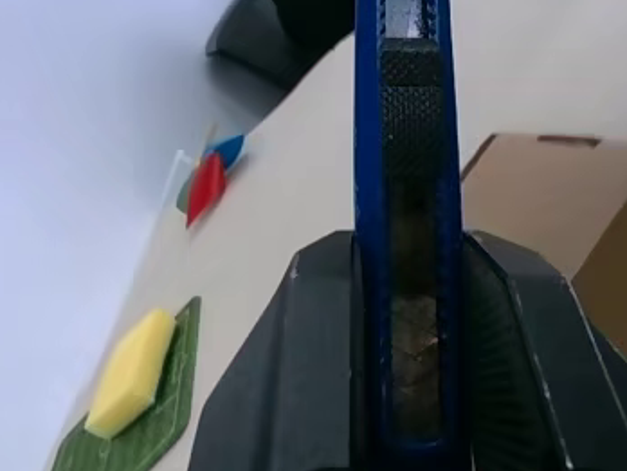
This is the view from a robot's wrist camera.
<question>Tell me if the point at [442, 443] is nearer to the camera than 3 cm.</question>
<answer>No</answer>
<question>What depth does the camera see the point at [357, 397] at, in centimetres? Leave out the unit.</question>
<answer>6.4</answer>
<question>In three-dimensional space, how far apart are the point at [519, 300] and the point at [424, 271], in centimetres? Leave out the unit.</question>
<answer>1.6</answer>
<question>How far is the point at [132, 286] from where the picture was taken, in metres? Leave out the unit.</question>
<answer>0.871</answer>
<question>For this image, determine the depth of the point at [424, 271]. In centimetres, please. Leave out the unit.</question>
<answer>8.6</answer>
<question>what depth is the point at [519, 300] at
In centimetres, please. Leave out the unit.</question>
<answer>7.1</answer>
